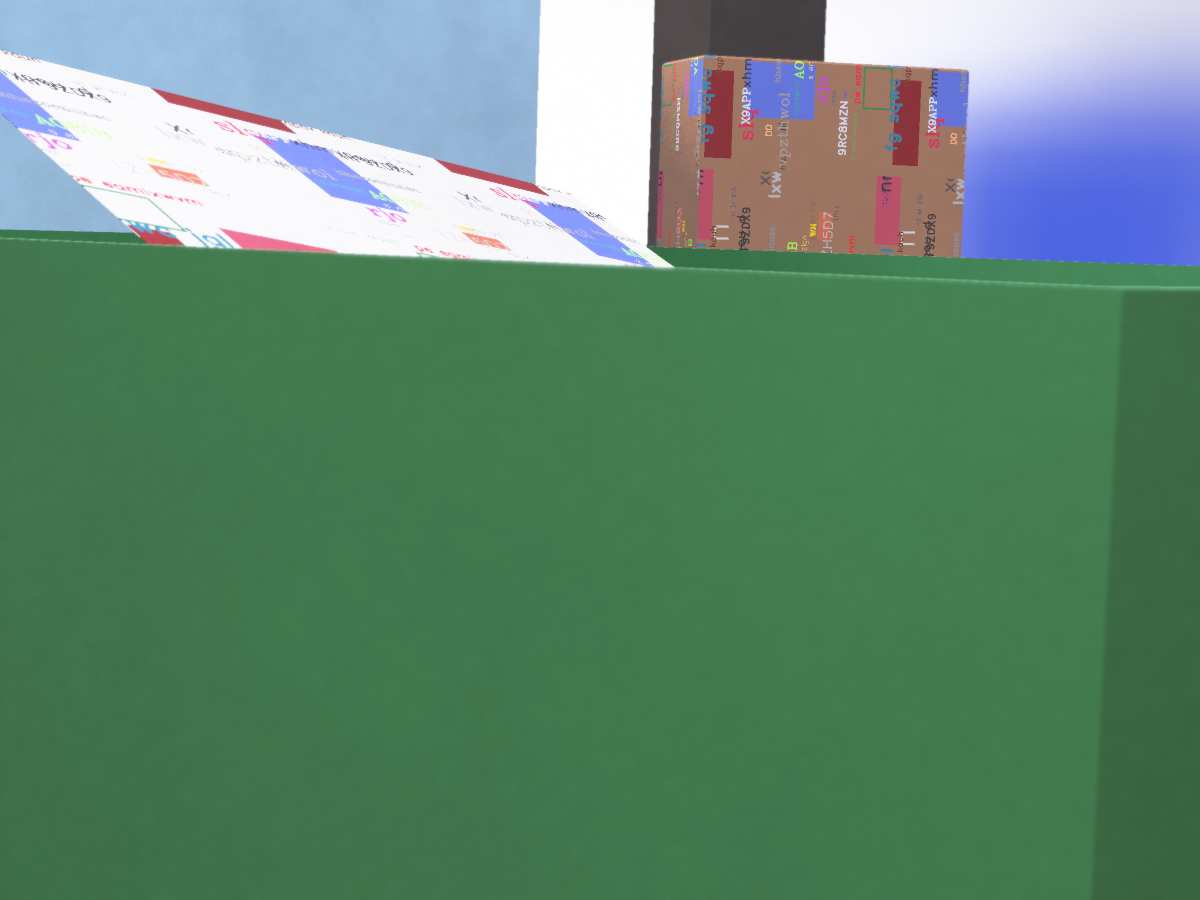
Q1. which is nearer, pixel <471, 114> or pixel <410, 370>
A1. Pixel <410, 370>.

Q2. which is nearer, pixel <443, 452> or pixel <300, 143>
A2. Pixel <443, 452>.

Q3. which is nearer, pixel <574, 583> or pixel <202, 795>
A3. Pixel <574, 583>.

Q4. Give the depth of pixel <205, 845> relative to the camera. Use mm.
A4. About 311 mm.

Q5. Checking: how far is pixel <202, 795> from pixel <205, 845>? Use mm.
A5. About 7 mm.

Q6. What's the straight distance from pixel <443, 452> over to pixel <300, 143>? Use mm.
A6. About 266 mm.

